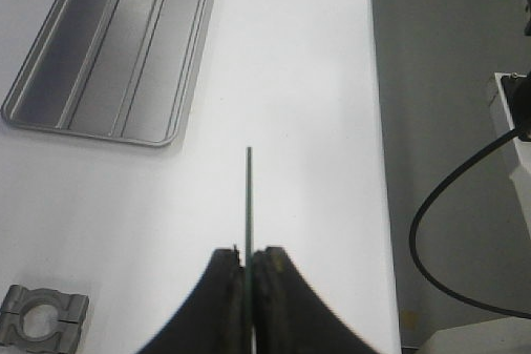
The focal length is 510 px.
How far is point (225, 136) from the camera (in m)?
0.448
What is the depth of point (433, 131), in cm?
141.3
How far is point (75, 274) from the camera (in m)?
0.364
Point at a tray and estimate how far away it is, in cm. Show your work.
Location: (106, 73)
Edges: (37, 38), (196, 65)
Size in pixels = √((196 - 37)² + (65 - 38)²) = 161 px
Real size ≈ 14.7 cm
Depth = focal length · real size / size in pixels = 510 · 14.7 / 161 = 46.6 cm
